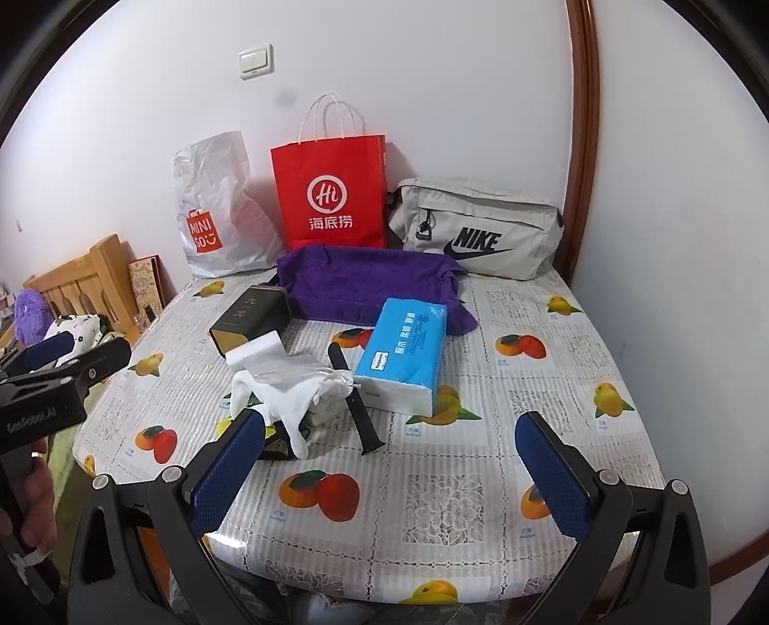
Tell me which is wider in reality: the blue tissue pack or the Miniso plastic bag seen at 228,235.
A: the Miniso plastic bag
B: the blue tissue pack
A
Which horizontal direction in the frame leads the red paper bag seen at 332,185 to the grey Nike pouch?
A: left
B: right
B
From the purple towel seen at 332,283, in which camera directions and by how much does the grey Nike pouch seen at 495,231 lie? Left/right, up/down, forward/back please.
A: left 12.6 in, down 4.2 in, back 0.9 in
B: left 12.6 in, up 4.2 in, back 0.9 in
C: right 12.6 in, up 4.2 in, back 0.9 in
D: right 12.6 in, down 4.2 in, back 0.9 in
C
Seen from the camera, does the blue tissue pack have to move closer or farther to get over to the grey Nike pouch?
A: farther
B: closer
A
